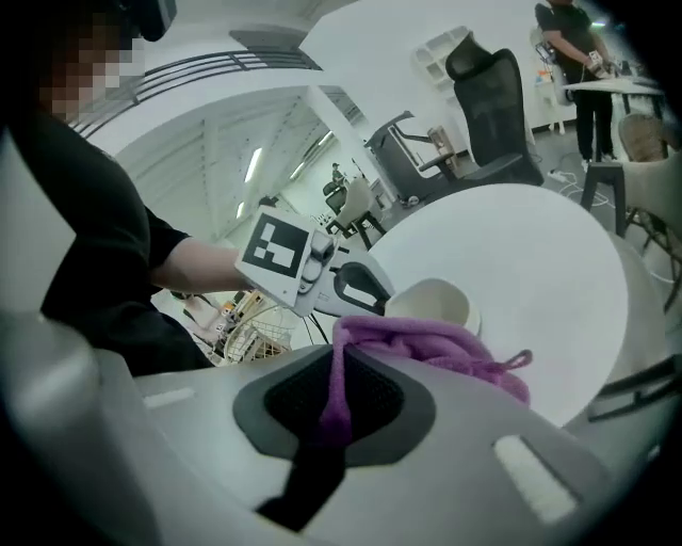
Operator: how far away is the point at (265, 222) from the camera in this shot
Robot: 15 cm
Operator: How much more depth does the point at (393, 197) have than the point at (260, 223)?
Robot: 247 cm
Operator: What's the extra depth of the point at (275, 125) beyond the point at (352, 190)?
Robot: 144 cm
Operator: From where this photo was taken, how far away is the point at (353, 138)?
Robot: 210 cm
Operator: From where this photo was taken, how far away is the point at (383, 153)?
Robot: 171 cm
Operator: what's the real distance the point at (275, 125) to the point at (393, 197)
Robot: 285 cm
